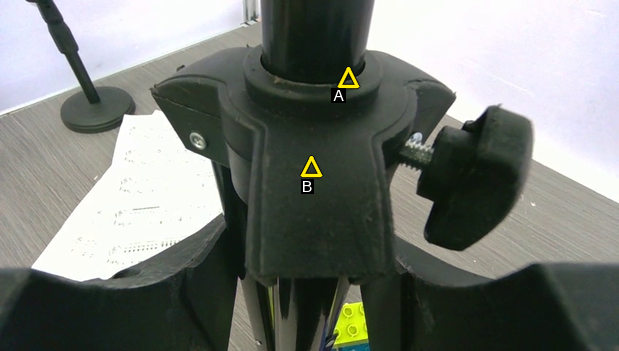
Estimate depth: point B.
~6.7 centimetres
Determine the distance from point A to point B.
~2.6 centimetres
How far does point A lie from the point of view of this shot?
~7.8 centimetres
